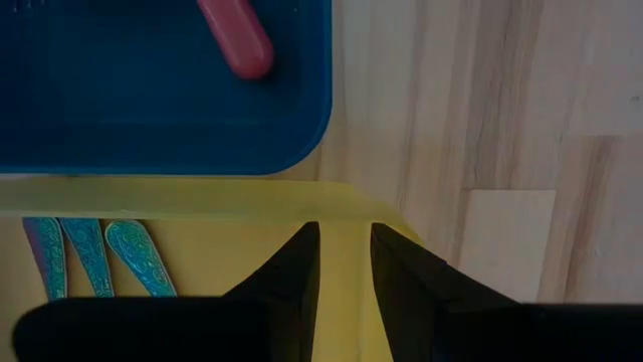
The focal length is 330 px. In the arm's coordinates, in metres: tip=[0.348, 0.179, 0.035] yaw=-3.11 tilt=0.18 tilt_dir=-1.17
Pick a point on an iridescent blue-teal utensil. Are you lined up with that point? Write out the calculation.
Iridescent blue-teal utensil: at (131, 242)
Where the gripper would land: (351, 207)
Gap right in the image ≈ -0.107 m
Gap up in the image ≈ -0.018 m
Image right, in the arm's axes = (cos(yaw), sin(yaw)) = (cos(-3.11), sin(-3.11)) = (-1.000, -0.032)
Image up, in the arm's axes = (-sin(yaw), cos(yaw)) = (0.032, -1.000)
Move = gap right * image right + gap up * image up = -0.107 * (-1.000, -0.032) + (-0.018) * (0.032, -1.000) = (0.106, 0.021) m
Target = tip + move = (0.348, 0.179) + (0.106, 0.021) = (0.454, 0.200) m
Length of the move = sqrt(0.106^2 + 0.021^2) = 0.108 m
Lined up (within 0.02 m)? 0.108 >= 0.02, so no
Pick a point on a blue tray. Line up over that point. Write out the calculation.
Blue tray: at (126, 101)
Where the gripper would land: (351, 207)
Gap right in the image ≈ -0.099 m
Gap up in the image ≈ 0.049 m
Image right, in the arm's axes = (cos(yaw), sin(yaw)) = (cos(-3.11), sin(-3.11)) = (-1.000, -0.032)
Image up, in the arm's axes = (-sin(yaw), cos(yaw)) = (0.032, -1.000)
Move = gap right * image right + gap up * image up = -0.099 * (-1.000, -0.032) + 0.049 * (0.032, -1.000) = (0.101, -0.046) m
Target = tip + move = (0.348, 0.179) + (0.101, -0.046) = (0.449, 0.133) m
Length of the move = sqrt(0.101^2 + (-0.046)^2) = 0.111 m
Lined up to begin with (within 0.02 m)? 0.111 >= 0.02, so no
